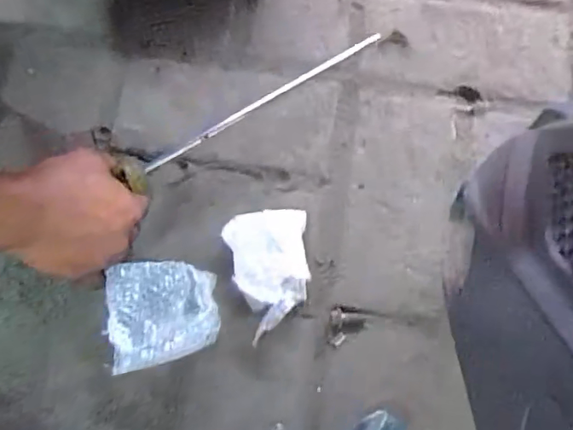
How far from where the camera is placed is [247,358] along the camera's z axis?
42.5 centimetres

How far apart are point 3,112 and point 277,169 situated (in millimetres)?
254

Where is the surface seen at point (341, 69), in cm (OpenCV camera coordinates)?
(5.1, -13.4, 49.3)

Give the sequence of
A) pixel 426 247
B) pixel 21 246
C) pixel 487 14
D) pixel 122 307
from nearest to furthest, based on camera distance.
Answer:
pixel 21 246, pixel 122 307, pixel 426 247, pixel 487 14

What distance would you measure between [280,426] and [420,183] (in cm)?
23.4

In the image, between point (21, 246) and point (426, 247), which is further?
point (426, 247)

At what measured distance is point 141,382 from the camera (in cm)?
41.9

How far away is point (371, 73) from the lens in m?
0.495

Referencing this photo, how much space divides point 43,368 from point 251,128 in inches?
10.27

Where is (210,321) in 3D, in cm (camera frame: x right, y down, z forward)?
(-5.8, 8.0, 40.5)

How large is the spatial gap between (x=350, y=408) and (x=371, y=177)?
19.3 centimetres

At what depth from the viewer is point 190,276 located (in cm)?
42.6

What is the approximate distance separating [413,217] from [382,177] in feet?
0.144

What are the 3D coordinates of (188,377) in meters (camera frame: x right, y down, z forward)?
(-0.078, 0.128, 0.423)

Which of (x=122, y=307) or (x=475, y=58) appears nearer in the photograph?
(x=122, y=307)

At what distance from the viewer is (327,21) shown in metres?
0.509

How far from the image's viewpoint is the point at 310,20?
1.661ft

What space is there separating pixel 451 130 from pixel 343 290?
0.584 ft

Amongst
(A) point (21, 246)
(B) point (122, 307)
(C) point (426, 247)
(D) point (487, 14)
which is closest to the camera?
(A) point (21, 246)

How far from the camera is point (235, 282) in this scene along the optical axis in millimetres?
432

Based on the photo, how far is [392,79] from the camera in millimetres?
494

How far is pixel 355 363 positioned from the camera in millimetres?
431
